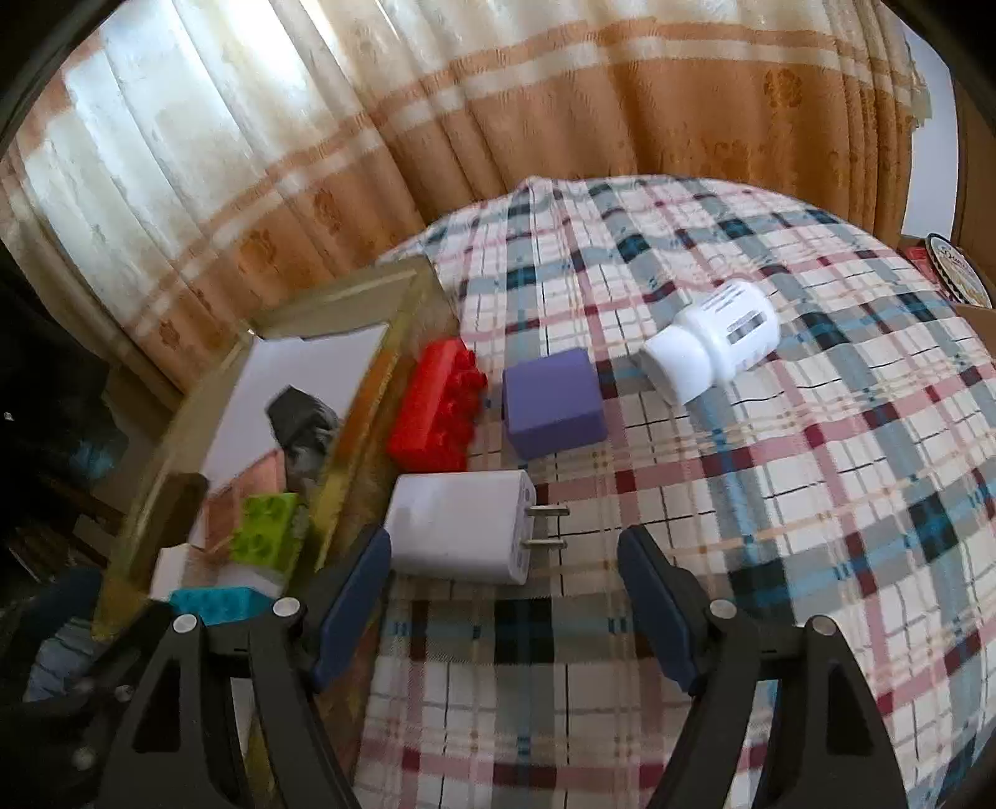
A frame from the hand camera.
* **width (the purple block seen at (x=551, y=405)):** 4 cm
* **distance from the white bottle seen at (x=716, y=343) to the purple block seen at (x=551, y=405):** 7 cm
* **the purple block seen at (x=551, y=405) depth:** 15 cm
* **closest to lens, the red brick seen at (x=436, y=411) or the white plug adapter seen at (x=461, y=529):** the white plug adapter
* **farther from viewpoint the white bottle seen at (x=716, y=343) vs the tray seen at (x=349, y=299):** the tray
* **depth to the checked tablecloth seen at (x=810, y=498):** 10 cm
